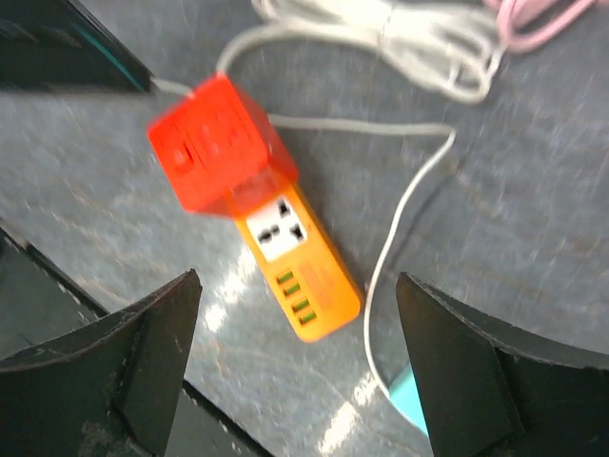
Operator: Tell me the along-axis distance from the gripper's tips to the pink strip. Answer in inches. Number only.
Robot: 6.6
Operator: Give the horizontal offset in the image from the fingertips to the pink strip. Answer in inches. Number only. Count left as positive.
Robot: -5.7
